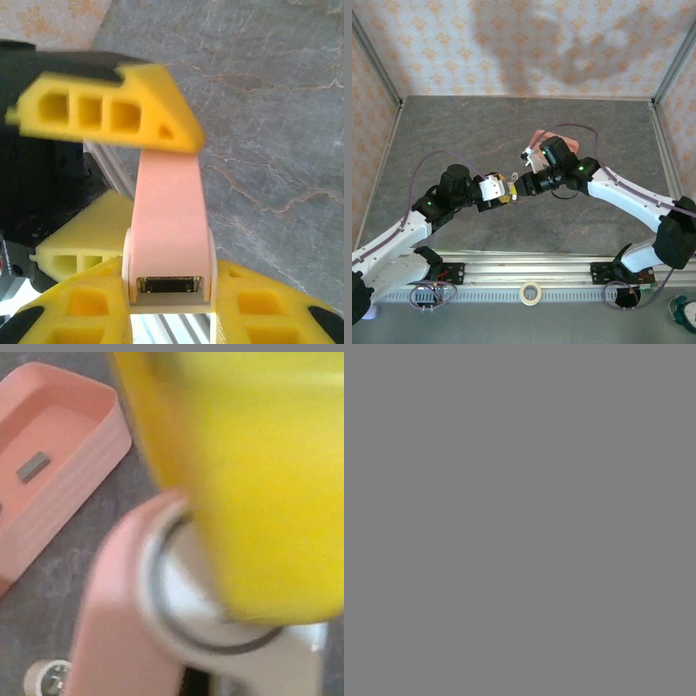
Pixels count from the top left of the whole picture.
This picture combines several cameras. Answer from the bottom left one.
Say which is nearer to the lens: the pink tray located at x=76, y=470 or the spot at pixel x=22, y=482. the pink tray located at x=76, y=470
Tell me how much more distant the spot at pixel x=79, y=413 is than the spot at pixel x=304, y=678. ~35.6 cm
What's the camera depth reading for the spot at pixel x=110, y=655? ~6.8 cm
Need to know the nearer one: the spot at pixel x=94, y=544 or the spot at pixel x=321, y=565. the spot at pixel x=321, y=565
